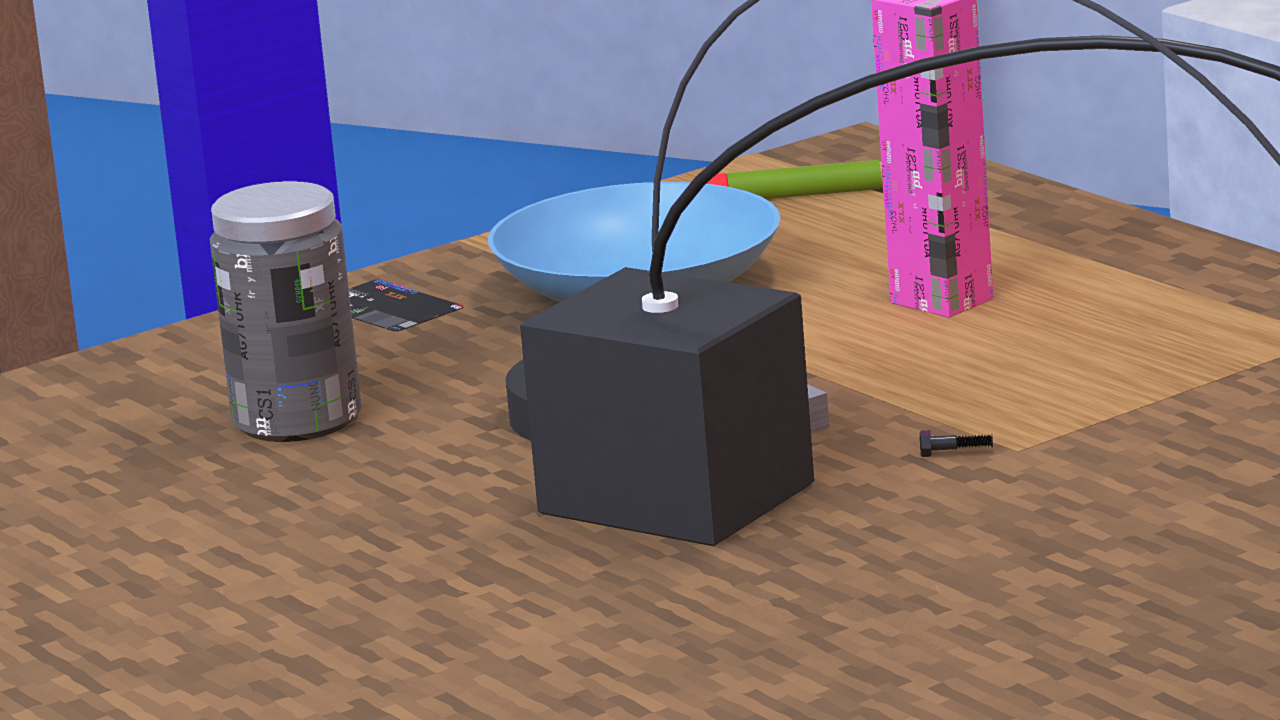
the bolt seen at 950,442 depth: 7.8 feet
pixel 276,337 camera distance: 8.1 feet
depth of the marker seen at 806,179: 9.2 feet
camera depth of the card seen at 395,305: 8.8 feet
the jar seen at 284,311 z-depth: 8.0 feet
